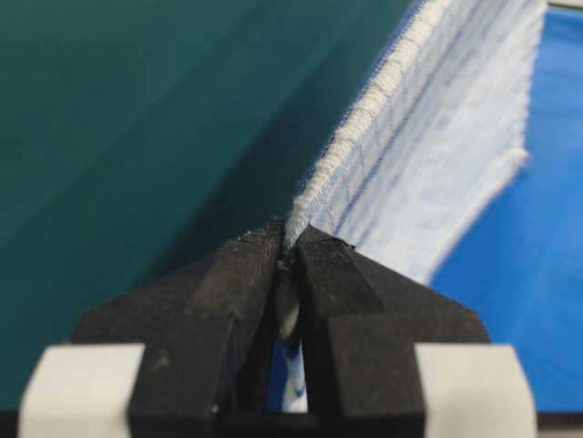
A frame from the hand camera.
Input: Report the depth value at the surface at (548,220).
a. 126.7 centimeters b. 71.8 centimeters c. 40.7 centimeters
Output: c. 40.7 centimeters
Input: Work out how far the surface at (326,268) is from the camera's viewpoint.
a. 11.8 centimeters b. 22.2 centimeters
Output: a. 11.8 centimeters
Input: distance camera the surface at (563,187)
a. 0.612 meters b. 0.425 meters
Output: b. 0.425 meters
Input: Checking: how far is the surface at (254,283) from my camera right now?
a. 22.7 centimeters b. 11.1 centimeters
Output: b. 11.1 centimeters
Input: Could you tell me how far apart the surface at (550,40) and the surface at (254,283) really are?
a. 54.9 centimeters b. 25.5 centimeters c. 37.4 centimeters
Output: a. 54.9 centimeters
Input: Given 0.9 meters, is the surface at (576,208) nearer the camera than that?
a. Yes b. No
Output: a. Yes
